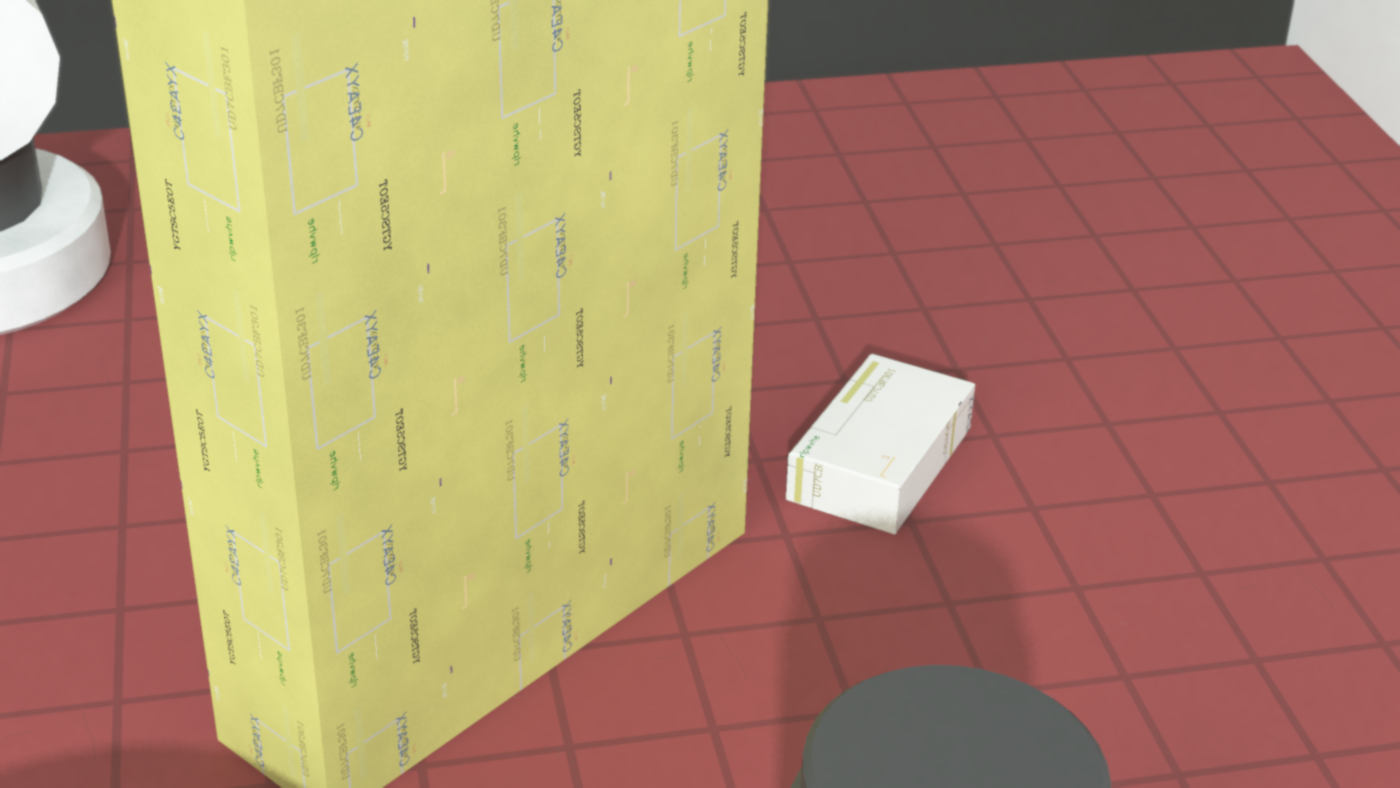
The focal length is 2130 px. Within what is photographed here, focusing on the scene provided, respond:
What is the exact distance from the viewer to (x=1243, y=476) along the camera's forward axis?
815 mm

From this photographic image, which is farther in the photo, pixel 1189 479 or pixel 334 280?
pixel 1189 479

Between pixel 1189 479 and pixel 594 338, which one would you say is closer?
pixel 594 338

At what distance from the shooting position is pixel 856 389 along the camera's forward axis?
0.818 m

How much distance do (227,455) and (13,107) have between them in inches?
11.84

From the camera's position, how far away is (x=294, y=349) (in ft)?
1.836

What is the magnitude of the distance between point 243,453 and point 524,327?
9.2cm

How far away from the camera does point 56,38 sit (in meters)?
2.917

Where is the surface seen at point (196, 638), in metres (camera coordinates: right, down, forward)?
(-0.171, 0.083, 0.724)

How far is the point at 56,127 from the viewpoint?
2.702 metres

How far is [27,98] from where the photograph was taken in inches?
32.85

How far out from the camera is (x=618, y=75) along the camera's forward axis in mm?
618

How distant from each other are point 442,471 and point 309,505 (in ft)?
0.168

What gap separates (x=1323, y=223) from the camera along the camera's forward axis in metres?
0.979

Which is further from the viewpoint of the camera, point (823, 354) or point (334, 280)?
point (823, 354)

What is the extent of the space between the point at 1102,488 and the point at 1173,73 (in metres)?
0.374

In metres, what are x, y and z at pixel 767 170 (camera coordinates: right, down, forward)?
(0.032, -0.106, 1.009)
